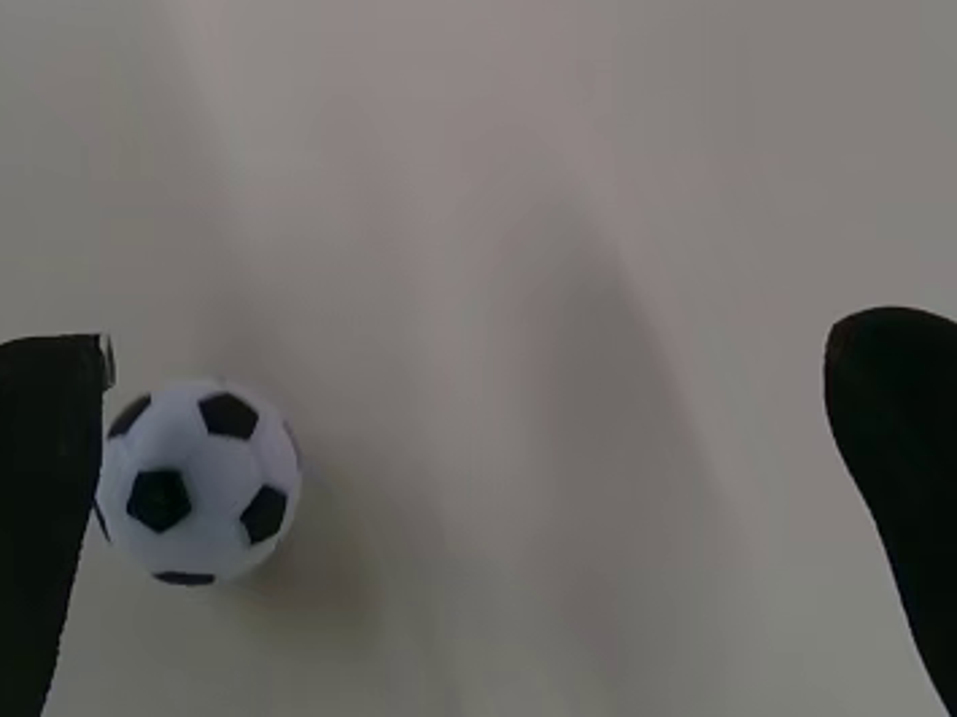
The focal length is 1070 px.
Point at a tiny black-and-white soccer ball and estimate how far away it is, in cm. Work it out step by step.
Position in the image: (195, 481)
Edge pixels: (188, 586), (212, 380)
Size in pixels = √((212 − 188)² + (586 − 380)²) = 207 px
Real size ≈ 2.7 cm
Depth = focal length × real size ÷ size in pixels = 1070 × 2.7 ÷ 207 = 14.0 cm
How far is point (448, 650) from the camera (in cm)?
13.1
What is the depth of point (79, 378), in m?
0.10
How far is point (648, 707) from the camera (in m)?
0.12
